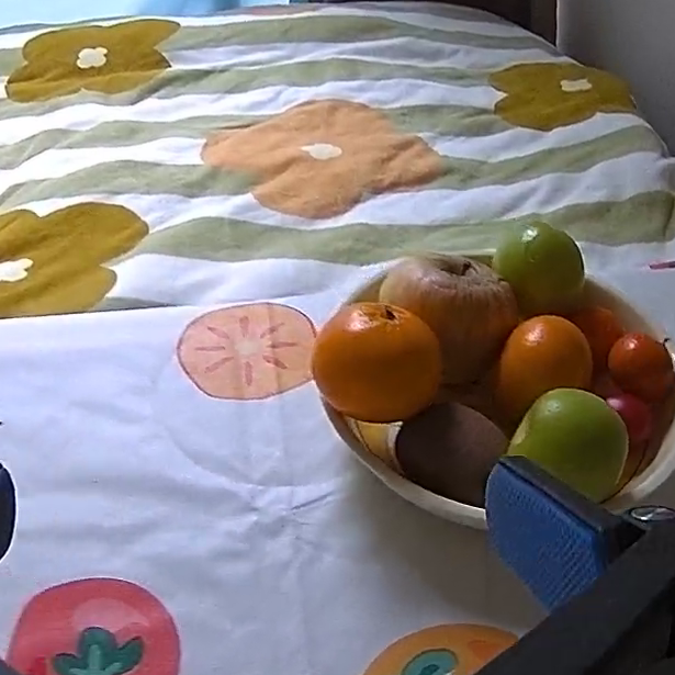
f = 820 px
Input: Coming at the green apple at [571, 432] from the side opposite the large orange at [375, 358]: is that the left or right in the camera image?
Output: Right.
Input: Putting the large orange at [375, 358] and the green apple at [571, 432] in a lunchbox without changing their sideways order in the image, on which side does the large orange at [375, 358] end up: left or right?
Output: Left.
